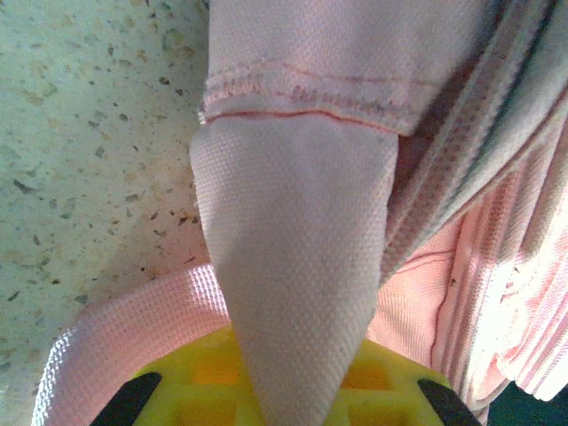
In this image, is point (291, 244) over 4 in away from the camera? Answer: no
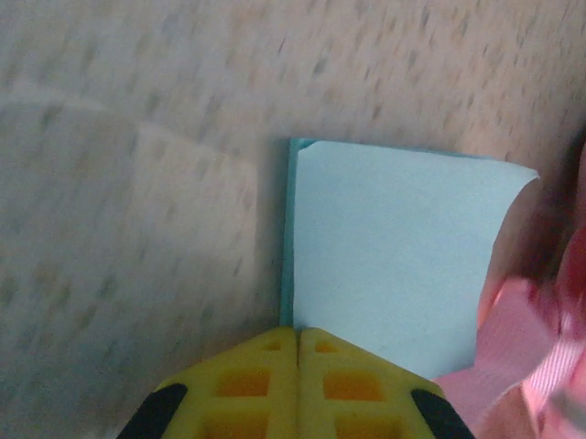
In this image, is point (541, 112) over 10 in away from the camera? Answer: no
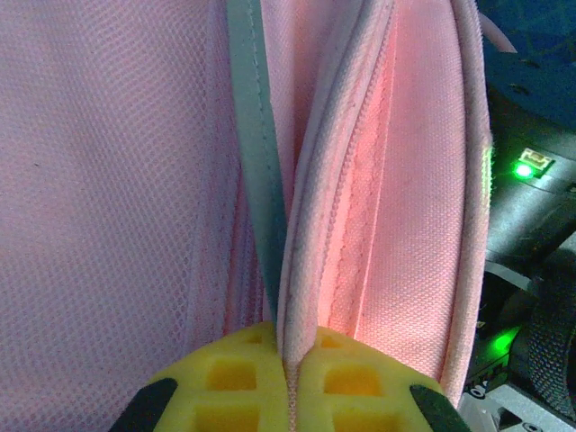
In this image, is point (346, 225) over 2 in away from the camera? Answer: yes
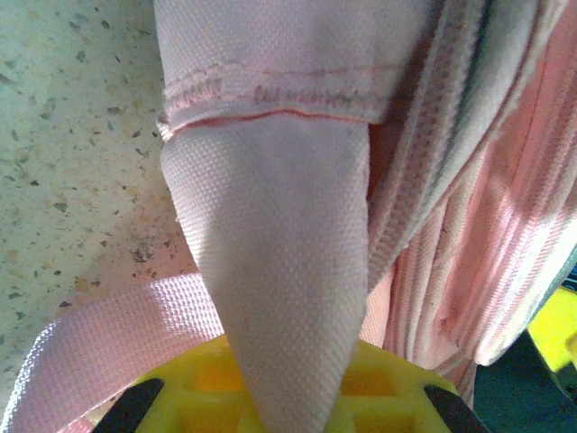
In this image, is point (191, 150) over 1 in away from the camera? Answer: yes
